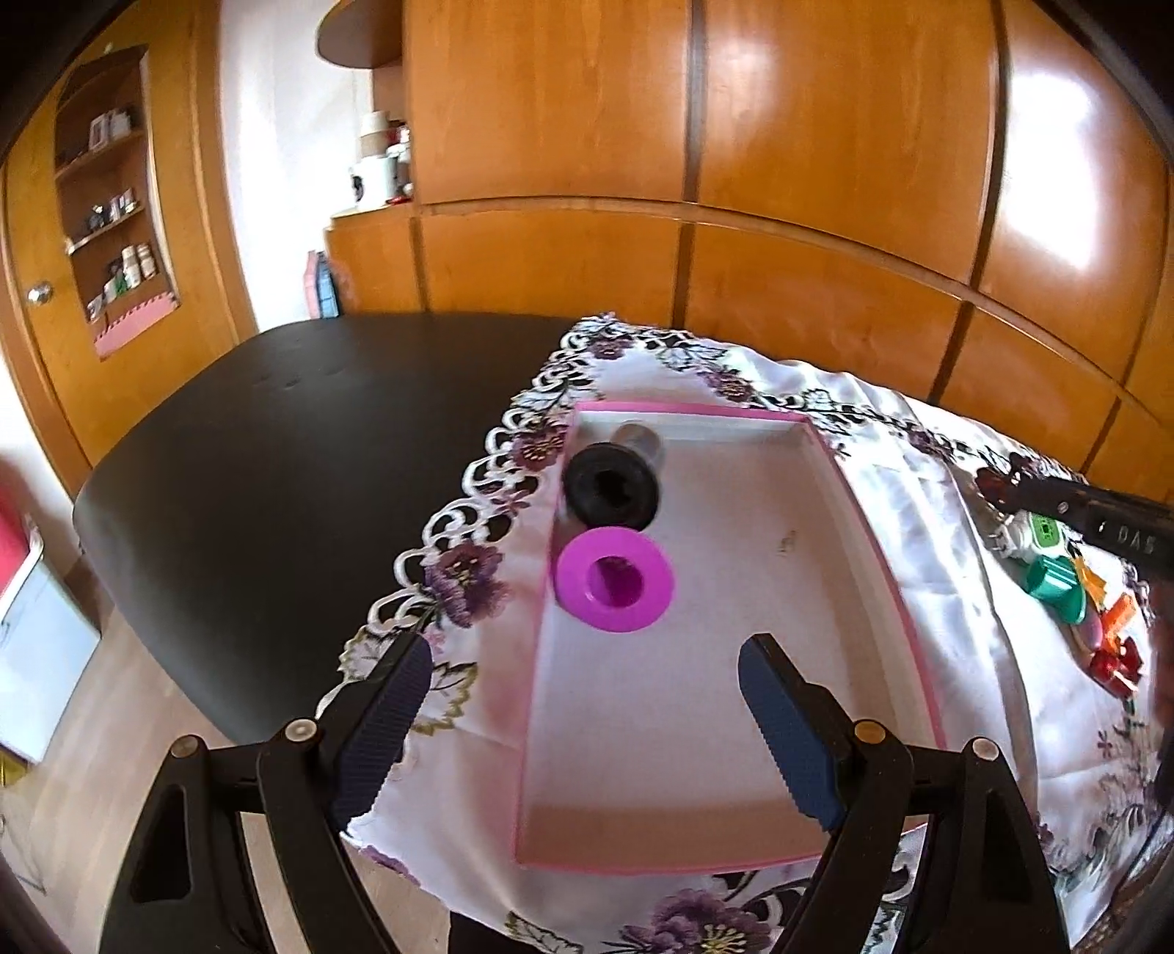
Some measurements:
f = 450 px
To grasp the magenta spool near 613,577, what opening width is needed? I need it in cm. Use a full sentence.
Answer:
The magenta spool near 613,577 is approximately 5.7 cm in width.
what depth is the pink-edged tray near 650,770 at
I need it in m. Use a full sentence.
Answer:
In this image, the depth of the pink-edged tray near 650,770 is roughly 0.173 m.
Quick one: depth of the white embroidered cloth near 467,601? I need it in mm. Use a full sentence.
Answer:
The white embroidered cloth near 467,601 lies at roughly 241 mm from the camera.
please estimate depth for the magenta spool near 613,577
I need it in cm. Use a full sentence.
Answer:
From the viewpoint of this photo, the magenta spool near 613,577 is 22.3 cm away.
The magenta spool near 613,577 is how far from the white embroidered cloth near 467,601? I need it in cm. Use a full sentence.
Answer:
The Euclidean distance from the white embroidered cloth near 467,601 to the magenta spool near 613,577 measures 8.3 cm.
